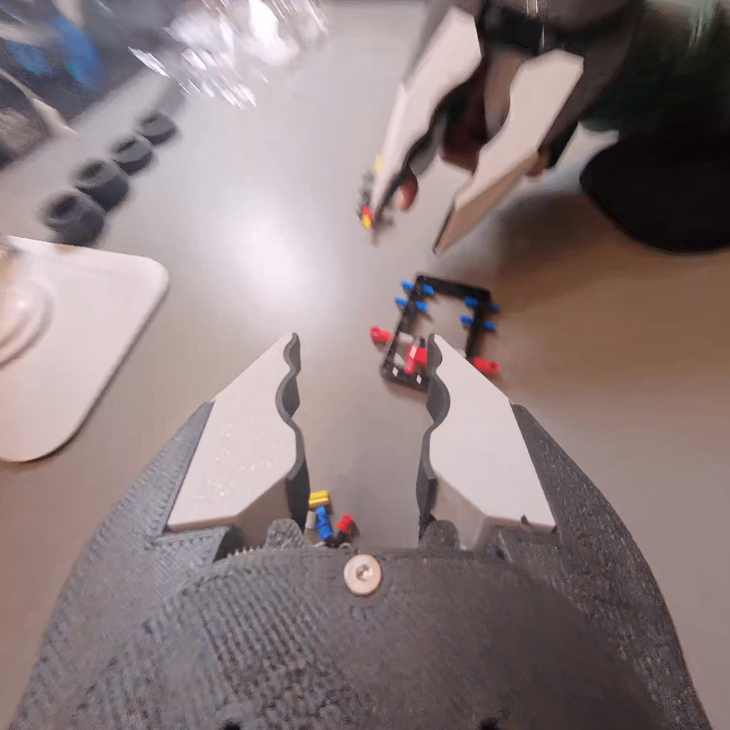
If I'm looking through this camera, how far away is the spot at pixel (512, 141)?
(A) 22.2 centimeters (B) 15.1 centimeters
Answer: (B) 15.1 centimeters
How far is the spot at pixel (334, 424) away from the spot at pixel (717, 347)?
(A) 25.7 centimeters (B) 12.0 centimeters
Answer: (A) 25.7 centimeters
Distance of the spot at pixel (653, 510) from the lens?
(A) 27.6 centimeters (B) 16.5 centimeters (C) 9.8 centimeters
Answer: (B) 16.5 centimeters
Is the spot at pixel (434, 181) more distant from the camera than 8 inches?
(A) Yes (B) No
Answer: (A) Yes
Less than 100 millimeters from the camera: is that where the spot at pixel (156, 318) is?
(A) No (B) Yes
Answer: (A) No
